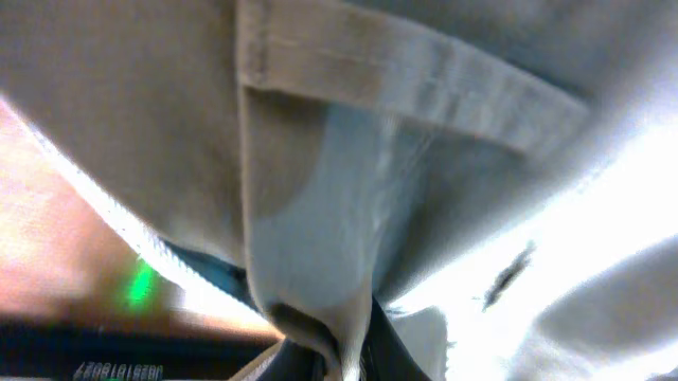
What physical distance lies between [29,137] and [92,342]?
0.526 ft

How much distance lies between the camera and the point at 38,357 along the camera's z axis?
188mm

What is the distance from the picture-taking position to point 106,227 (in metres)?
0.136

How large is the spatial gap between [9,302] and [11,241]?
0.061 meters

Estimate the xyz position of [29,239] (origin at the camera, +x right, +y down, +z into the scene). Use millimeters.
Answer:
(-126, 20, 137)

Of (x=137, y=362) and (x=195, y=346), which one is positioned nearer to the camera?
(x=137, y=362)

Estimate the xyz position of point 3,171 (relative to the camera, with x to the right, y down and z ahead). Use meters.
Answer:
(-0.109, -0.006, 0.109)

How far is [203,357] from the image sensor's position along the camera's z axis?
0.233m

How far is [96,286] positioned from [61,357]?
2.48 inches

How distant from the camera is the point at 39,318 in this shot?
0.188 m

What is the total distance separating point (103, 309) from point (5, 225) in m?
0.081

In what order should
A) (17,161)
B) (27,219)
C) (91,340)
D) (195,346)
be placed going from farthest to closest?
(195,346)
(91,340)
(27,219)
(17,161)

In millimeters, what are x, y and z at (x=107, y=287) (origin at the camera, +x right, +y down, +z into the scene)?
(-118, 49, 172)

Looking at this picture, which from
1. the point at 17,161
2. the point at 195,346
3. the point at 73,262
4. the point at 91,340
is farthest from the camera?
the point at 195,346

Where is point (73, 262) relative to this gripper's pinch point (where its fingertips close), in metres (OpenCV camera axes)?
(-0.119, -0.001, 0.057)

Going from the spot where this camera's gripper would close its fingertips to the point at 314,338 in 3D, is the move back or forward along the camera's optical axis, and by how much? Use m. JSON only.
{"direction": "back", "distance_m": 0.027}

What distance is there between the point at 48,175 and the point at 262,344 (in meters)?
0.188

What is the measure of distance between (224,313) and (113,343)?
2.80 inches

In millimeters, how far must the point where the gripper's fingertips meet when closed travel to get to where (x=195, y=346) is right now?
186

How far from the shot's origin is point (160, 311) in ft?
0.656

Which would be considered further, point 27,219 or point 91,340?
point 91,340

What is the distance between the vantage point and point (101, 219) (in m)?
0.132

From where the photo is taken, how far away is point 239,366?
0.241m

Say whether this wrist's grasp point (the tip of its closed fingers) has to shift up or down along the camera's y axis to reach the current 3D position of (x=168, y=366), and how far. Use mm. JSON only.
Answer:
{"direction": "down", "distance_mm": 78}

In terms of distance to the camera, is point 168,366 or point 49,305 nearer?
point 49,305

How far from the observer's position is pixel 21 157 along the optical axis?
4.17 inches

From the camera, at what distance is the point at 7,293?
0.166m
